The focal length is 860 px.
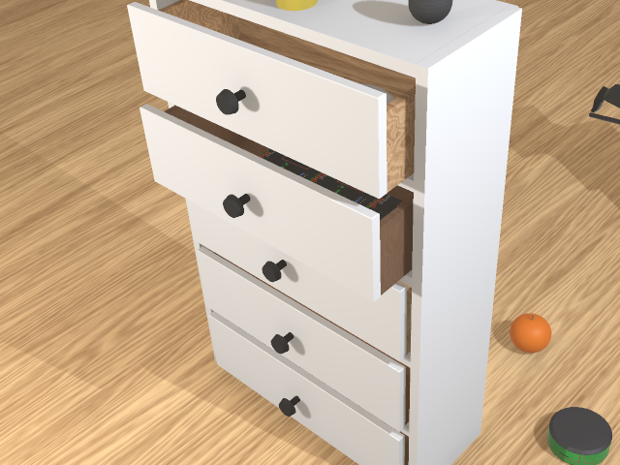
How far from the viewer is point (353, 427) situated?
1.184 meters

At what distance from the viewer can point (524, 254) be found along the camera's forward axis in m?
1.589

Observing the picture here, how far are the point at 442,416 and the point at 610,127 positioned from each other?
40.31 inches

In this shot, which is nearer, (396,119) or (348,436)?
(396,119)

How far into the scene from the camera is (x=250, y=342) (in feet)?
4.172

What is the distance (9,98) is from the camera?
7.198ft

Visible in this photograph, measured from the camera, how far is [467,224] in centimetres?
96.7

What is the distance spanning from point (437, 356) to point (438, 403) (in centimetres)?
9.2

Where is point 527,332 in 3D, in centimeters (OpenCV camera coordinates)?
(34.1, 15.7, 136.2)

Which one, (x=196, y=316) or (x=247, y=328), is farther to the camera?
(x=196, y=316)

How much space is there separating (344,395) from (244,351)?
20.7 centimetres

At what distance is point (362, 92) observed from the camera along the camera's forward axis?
0.788 m

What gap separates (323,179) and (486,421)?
0.495m

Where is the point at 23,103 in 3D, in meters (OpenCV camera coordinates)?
(-0.732, -0.331, 2.168)

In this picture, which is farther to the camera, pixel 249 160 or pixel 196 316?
pixel 196 316

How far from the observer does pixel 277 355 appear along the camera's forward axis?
49.12 inches

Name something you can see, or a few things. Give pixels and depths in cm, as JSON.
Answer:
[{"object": "can", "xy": [579, 436], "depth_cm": 122.0}]

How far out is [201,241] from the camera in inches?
48.07
